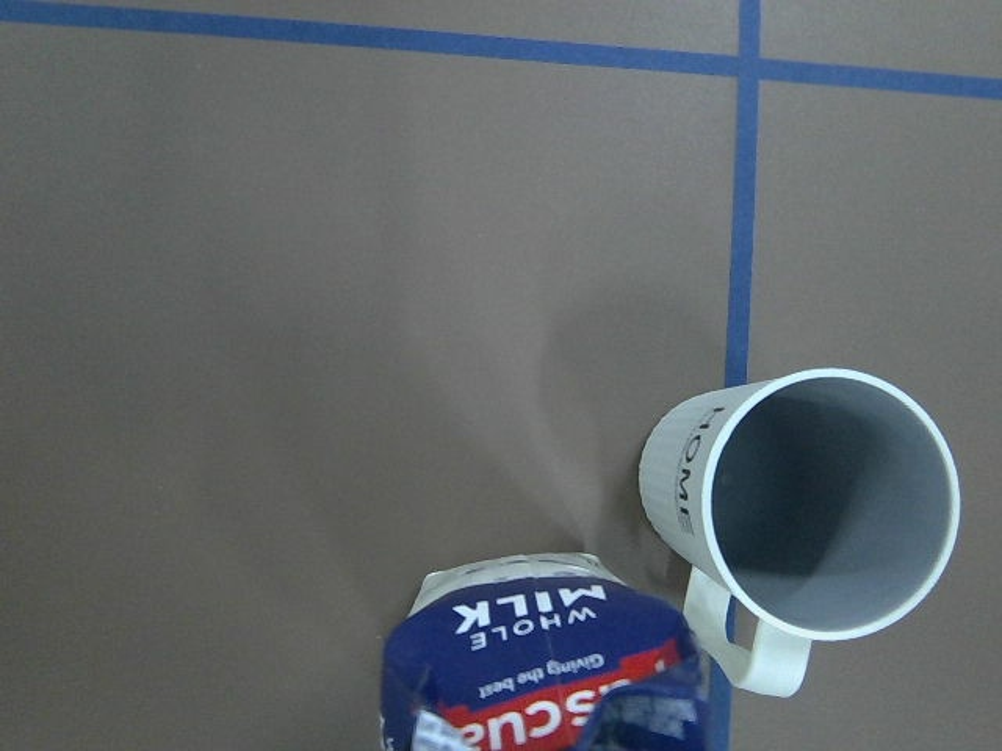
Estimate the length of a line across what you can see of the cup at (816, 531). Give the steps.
Actual size ≈ 8.3 cm
Opposite edges: (760, 382), (856, 635)
Size in the image = sqrt((856 - 760)^2 + (635 - 382)^2) = 271 px
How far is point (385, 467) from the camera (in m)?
0.311
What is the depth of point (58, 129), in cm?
31.1
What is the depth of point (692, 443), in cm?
25.0
